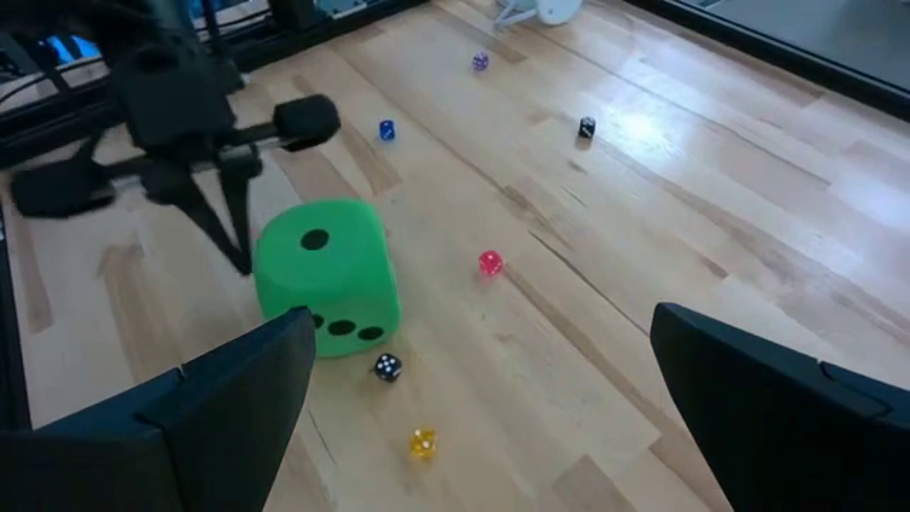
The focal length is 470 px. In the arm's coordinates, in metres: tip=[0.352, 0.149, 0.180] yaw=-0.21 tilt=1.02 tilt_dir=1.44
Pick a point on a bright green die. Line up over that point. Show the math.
Bright green die: at (323, 270)
Going straight down, the gripper lands at: (516, 493)
Error right in the image ≈ -0.102 m
Error up in the image ≈ 0.104 m
Image right, in the arm's axes = (cos(yaw), sin(yaw)) = (cos(-0.21), sin(-0.21)) = (0.978, -0.208)
Image up, in the arm's axes = (-sin(yaw), cos(yaw)) = (0.208, 0.978)
Move = error right × image right + error up × image up = -0.102 × (0.978, -0.208) + 0.104 × (0.208, 0.978) = (-0.078, 0.123) m
Goal = tip + move = (0.352, 0.149) + (-0.078, 0.123) = (0.274, 0.272) m
Distance to move = √((-0.078)² + 0.123²) = 0.146 m
Lined up before the move (within 0.02 m)? 0.146 ≥ 0.02, so no
